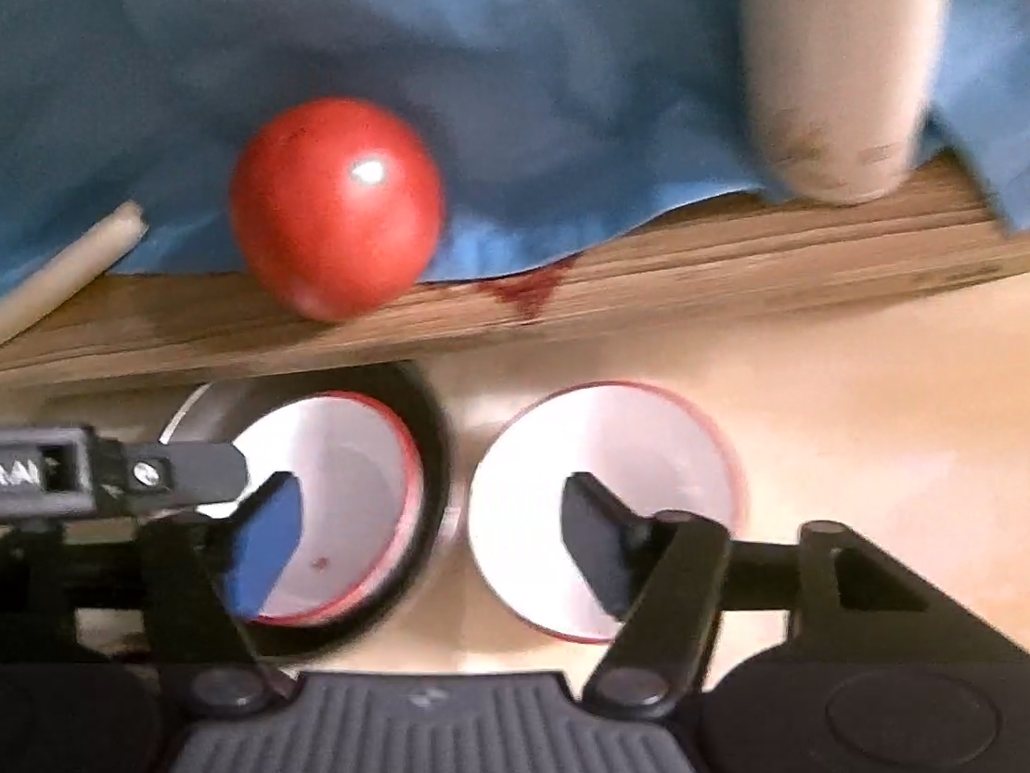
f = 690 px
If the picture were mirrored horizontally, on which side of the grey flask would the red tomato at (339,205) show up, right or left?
right
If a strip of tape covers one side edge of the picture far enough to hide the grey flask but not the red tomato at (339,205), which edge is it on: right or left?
right
